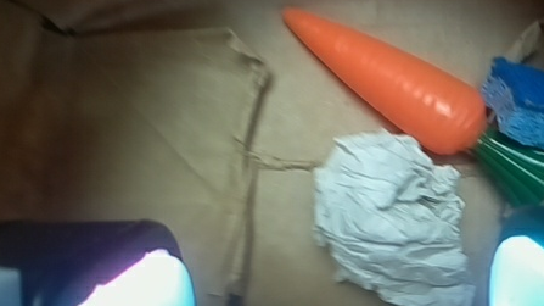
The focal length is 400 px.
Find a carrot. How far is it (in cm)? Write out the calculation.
Pixel: (390, 81)
Opposite edges: (296, 37), (480, 133)
Size in pixels = sqrt((480 - 296)^2 + (133 - 37)^2) = 208 px
Physical size ≈ 8.3 cm
Distance from the camera = focal length * physical size / size in pixels = 400 * 8.3 / 208 = 16.0 cm
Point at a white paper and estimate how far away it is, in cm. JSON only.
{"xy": [392, 221], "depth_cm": 11.8}
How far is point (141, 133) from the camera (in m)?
0.170
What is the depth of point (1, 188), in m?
0.159
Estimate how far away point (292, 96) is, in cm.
17.1
